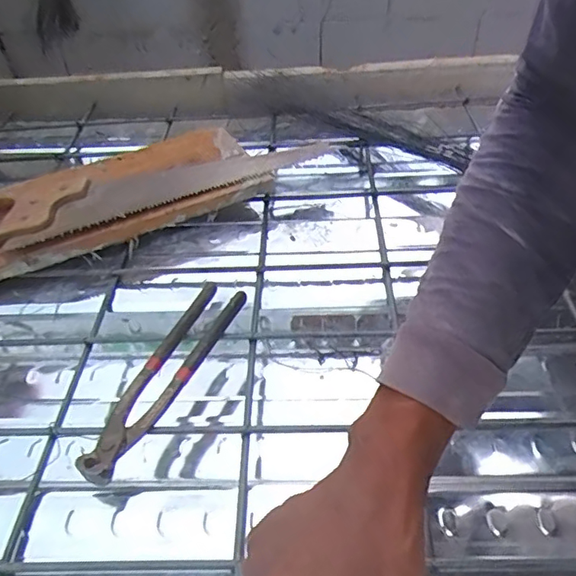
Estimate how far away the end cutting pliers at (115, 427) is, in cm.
47.6
